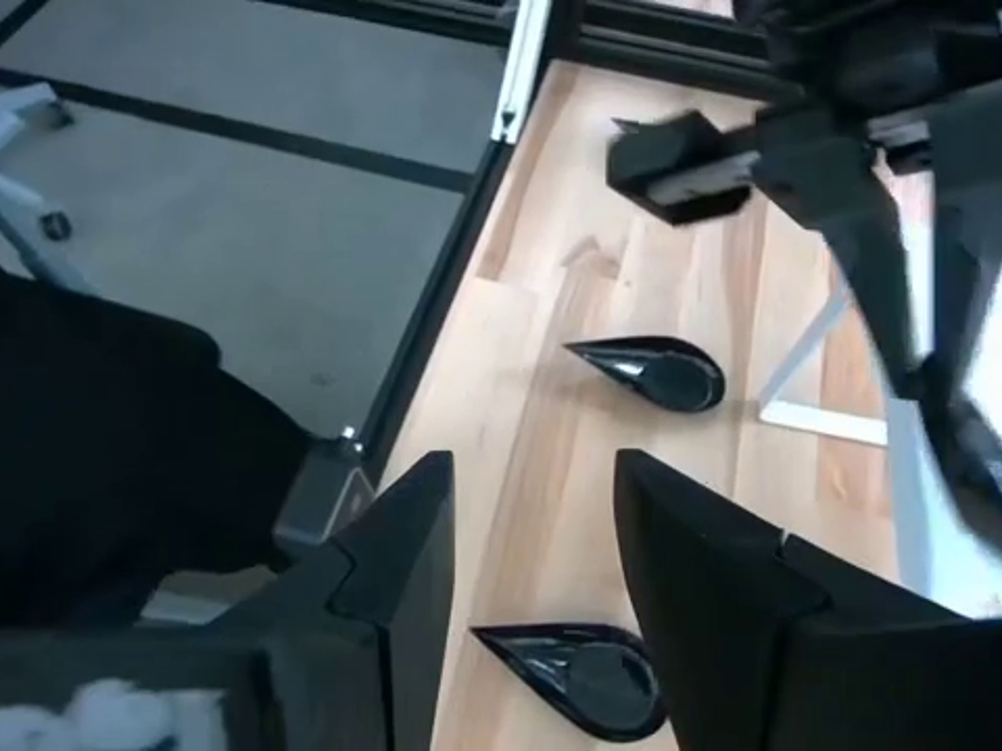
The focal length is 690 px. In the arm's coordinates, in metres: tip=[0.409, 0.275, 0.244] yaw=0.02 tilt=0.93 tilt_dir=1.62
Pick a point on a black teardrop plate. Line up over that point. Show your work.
Black teardrop plate: at (579, 660)
Spot straight below the gripper: (535, 689)
Error right in the image ≈ 0.020 m
Error up in the image ≈ 0.013 m
Image right, in the arm's axes = (cos(yaw), sin(yaw)) = (cos(0.02), sin(0.02)) = (1.000, 0.020)
Image up, in the arm's axes = (-sin(yaw), cos(yaw)) = (-0.020, 1.000)
Move = error right × image right + error up × image up = 0.020 × (1.000, 0.020) + 0.013 × (-0.020, 1.000) = (0.020, 0.013) m
New position = tip + move = (0.409, 0.275) + (0.020, 0.013) = (0.429, 0.288) m
Distance to move = √(0.020² + 0.013²) = 0.024 m
Lined up to begin with (within 0.02 m)? 0.024 ≥ 0.02, so no
